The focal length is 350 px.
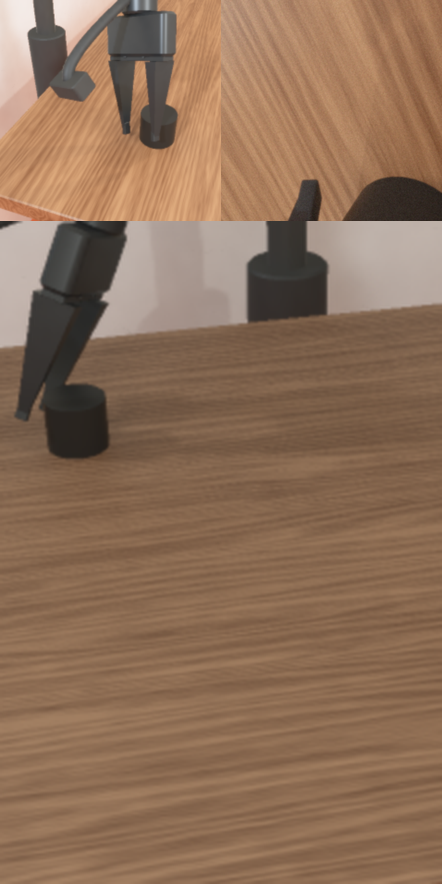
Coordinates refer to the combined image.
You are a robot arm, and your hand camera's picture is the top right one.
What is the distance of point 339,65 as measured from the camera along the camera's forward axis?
0.471 ft

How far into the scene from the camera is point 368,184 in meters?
0.161

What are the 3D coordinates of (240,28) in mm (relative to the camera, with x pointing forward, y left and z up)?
(160, 38, 35)

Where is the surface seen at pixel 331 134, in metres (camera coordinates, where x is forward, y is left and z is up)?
(0.160, 0.000, -0.010)

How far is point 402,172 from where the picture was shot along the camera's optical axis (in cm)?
15.0

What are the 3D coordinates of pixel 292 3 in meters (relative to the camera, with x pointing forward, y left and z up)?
(0.142, 0.015, 0.043)

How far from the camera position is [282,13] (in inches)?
5.75

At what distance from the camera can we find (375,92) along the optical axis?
14.1 cm

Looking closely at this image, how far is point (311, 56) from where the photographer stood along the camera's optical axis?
0.148 m

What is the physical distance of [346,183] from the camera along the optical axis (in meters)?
0.168

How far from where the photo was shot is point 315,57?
0.148 meters

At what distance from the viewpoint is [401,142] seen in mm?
144
